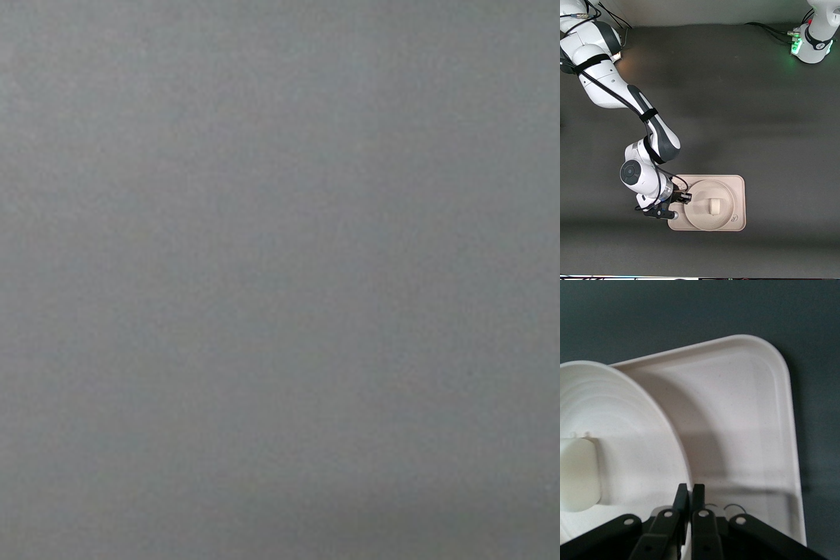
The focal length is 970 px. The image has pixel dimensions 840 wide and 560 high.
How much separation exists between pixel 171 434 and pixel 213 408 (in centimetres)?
3.0

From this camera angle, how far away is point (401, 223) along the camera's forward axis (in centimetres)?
57.1

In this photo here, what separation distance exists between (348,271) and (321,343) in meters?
0.045

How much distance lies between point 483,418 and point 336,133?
0.188 meters

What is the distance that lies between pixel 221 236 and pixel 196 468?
0.454ft

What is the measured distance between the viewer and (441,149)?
0.571 m

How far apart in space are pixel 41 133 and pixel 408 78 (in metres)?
0.210

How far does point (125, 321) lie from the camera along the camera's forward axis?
1.856 feet

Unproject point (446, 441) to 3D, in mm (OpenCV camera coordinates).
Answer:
(99, 97, 578)

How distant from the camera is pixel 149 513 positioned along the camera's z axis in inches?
22.46

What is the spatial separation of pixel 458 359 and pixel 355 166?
127 millimetres

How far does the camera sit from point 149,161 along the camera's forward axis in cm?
56.3

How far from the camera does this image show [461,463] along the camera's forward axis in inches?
22.76

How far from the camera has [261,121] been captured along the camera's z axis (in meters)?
0.565

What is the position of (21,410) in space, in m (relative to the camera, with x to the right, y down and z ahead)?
(-0.154, 0.078, 0.565)

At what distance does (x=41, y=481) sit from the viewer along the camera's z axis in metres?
0.567

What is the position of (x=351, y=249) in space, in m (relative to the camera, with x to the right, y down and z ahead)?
(0.040, -0.017, 0.570)

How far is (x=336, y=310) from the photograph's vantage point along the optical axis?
1.875 feet
